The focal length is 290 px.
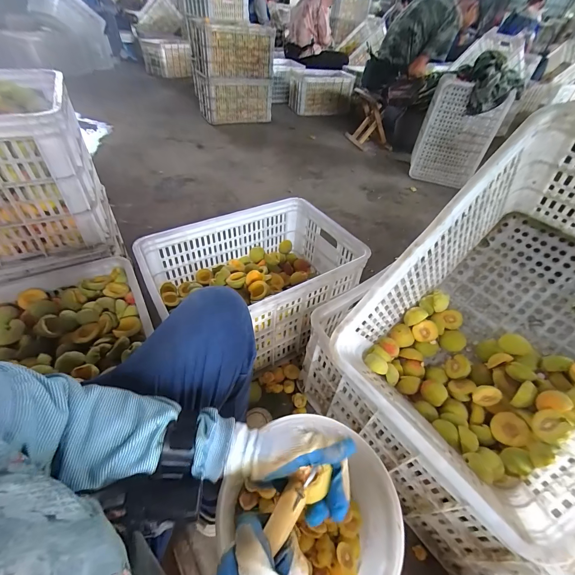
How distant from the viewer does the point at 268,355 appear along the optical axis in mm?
789

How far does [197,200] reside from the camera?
1.501m

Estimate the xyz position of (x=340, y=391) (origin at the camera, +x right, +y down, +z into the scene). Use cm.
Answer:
(11.0, 21.6, 61.0)

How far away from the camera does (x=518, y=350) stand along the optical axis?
57.3cm

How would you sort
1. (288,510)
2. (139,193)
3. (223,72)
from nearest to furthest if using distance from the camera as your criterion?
(288,510)
(139,193)
(223,72)

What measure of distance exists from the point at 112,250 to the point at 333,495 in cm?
71.8

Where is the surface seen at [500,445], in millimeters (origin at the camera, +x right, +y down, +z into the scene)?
(385, 286, 531)

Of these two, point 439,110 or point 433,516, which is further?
point 439,110

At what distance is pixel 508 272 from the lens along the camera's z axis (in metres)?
0.648

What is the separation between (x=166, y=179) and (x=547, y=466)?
1.731m

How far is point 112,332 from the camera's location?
22.43 inches

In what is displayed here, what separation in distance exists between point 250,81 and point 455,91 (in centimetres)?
126.3

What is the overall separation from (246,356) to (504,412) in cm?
48.7

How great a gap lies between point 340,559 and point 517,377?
17.53 inches

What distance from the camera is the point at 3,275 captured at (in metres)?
0.614

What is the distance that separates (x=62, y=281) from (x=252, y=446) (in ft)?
1.893

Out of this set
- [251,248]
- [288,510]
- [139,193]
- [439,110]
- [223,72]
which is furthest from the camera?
[223,72]

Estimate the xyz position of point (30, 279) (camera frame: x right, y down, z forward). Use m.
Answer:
(-0.544, -0.017, 0.622)

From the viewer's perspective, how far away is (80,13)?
72.11 inches

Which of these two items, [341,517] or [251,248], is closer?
[341,517]

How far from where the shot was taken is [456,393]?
59.1cm

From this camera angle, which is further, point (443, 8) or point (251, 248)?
point (443, 8)

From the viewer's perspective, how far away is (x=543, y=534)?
340mm
